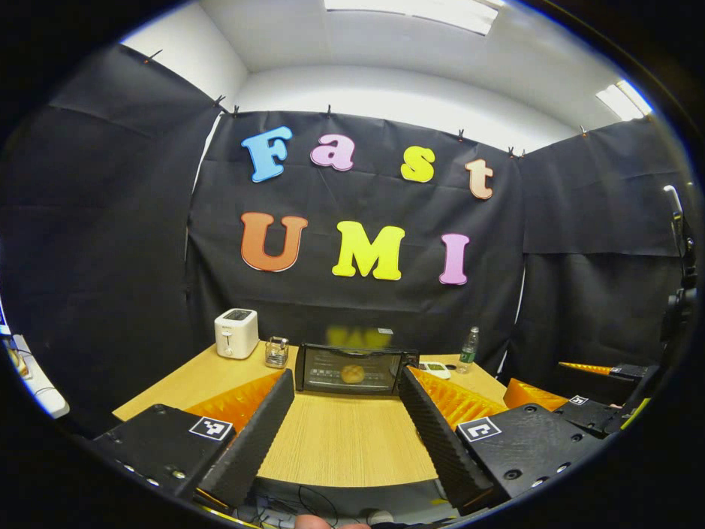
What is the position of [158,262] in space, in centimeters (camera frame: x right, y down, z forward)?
(-78.2, -1.6, 73.2)

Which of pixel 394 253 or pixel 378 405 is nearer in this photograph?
pixel 378 405

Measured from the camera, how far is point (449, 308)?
1.059m

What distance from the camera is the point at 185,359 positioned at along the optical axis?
87.3 centimetres

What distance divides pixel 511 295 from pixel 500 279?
12.7cm

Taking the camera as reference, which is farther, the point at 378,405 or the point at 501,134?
the point at 501,134

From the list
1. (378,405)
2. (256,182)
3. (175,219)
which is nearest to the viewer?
(378,405)

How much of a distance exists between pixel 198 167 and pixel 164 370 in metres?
1.084

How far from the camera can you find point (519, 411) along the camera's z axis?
6.2 cm

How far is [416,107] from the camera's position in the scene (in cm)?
109.6

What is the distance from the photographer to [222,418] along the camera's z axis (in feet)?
0.237

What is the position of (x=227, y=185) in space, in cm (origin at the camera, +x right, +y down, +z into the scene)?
(-59.1, -42.5, 97.0)

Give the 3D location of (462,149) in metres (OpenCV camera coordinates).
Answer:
(0.615, -0.734, 1.102)

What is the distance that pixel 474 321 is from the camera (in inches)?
41.33

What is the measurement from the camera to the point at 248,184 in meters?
1.007

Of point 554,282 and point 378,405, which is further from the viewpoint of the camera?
point 554,282

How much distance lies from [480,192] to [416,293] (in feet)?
2.272

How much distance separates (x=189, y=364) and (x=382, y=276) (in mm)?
868

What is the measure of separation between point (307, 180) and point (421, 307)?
85.7 centimetres

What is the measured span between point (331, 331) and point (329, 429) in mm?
605

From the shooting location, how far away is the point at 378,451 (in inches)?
13.50

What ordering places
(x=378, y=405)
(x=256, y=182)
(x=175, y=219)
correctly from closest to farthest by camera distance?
(x=378, y=405), (x=175, y=219), (x=256, y=182)

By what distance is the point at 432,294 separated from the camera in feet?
3.499
